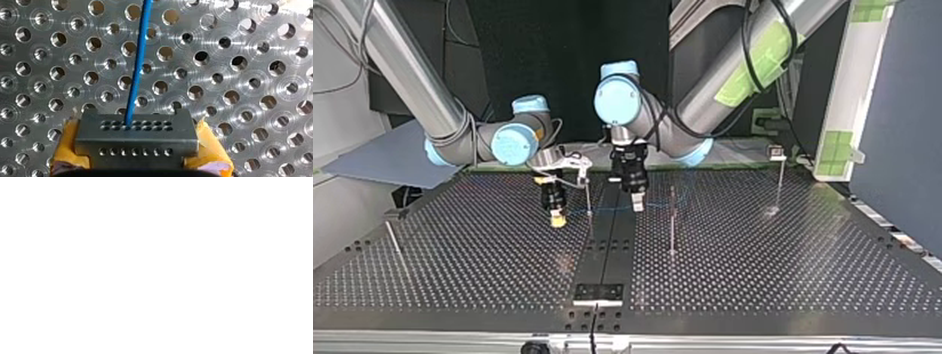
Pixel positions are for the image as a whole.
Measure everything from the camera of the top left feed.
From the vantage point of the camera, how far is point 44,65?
0.636 ft

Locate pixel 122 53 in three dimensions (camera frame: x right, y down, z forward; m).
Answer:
(-0.019, -0.020, 0.190)

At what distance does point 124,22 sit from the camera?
7.28 inches

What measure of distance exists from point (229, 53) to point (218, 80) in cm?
1.6

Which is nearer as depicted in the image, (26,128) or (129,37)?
(129,37)

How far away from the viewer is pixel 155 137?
114 mm

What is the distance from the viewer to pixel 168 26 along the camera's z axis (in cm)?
18.5

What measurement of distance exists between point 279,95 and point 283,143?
30mm

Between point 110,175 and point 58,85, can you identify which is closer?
point 110,175

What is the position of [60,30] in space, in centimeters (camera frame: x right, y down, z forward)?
(-5.3, -3.2, 18.7)

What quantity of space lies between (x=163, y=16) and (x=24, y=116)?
0.10 m

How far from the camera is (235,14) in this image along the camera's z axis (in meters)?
0.18

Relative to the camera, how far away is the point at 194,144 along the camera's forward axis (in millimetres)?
114

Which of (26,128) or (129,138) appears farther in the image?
(26,128)

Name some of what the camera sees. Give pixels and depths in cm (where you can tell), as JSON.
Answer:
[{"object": "blue cable", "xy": [143, 46]}, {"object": "connector", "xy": [136, 134], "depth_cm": 11.5}]

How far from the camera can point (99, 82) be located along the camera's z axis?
196 millimetres

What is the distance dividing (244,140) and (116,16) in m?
0.10

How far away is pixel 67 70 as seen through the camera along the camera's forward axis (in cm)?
19.4
